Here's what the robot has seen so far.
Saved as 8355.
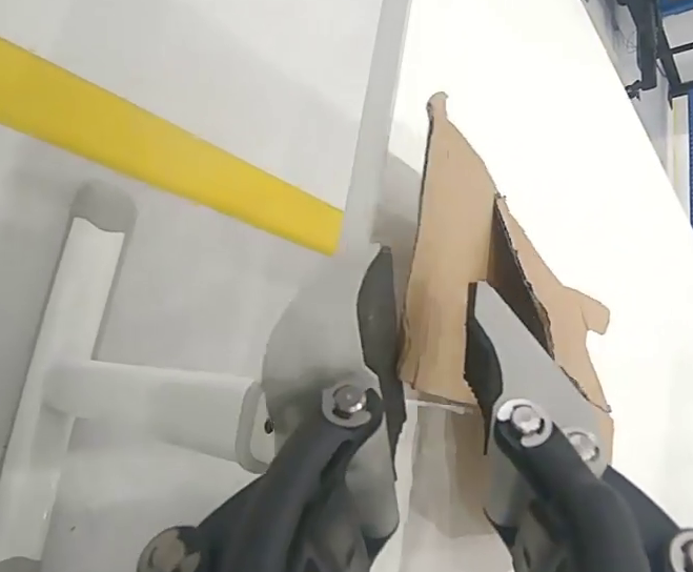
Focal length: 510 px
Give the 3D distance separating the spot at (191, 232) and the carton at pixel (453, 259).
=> 688 millimetres
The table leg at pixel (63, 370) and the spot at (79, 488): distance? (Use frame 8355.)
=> 153 millimetres
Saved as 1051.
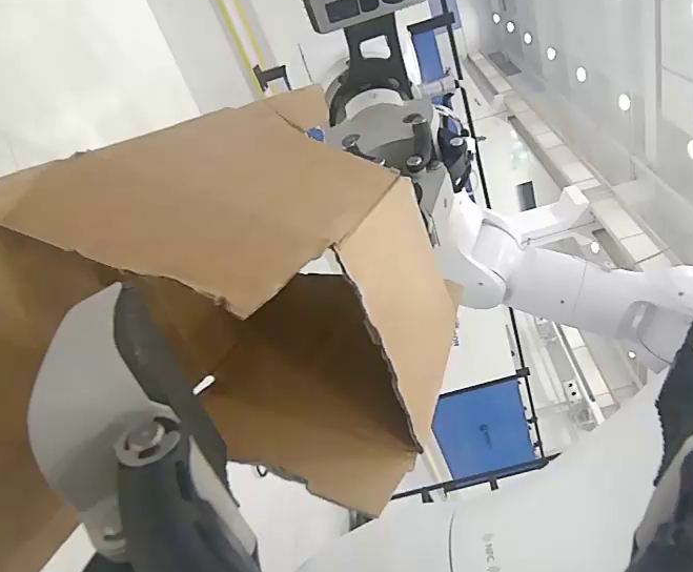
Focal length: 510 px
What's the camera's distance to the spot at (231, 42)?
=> 2883 millimetres
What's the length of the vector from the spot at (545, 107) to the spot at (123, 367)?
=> 8090 millimetres
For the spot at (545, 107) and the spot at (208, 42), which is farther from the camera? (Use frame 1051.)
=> the spot at (545, 107)
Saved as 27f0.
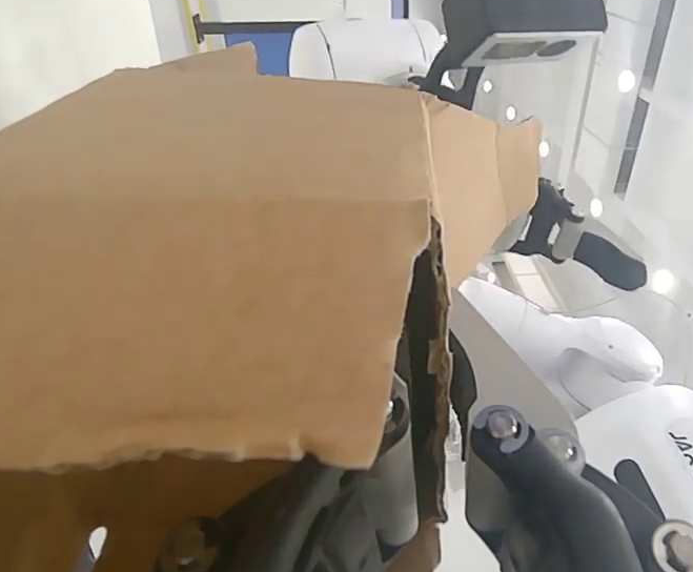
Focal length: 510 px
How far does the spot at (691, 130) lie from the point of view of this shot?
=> 4251 millimetres
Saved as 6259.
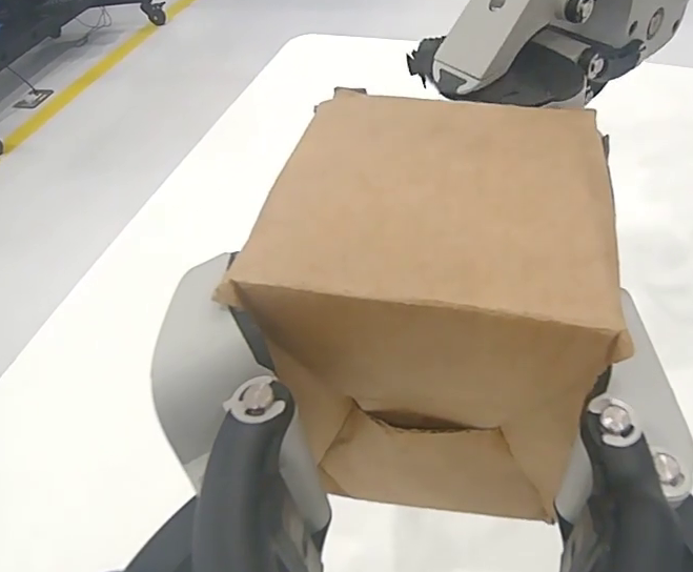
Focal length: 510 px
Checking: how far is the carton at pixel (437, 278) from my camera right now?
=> 96 millimetres
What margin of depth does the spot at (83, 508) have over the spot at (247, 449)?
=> 230 millimetres
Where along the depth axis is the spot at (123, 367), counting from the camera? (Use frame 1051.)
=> 101 millimetres
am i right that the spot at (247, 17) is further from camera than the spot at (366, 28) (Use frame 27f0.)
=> yep
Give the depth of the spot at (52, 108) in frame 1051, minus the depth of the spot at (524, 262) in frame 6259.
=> 328 millimetres
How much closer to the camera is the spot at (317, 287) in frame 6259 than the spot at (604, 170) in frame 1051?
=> 6485 millimetres
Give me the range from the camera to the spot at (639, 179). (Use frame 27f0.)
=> 4956 millimetres
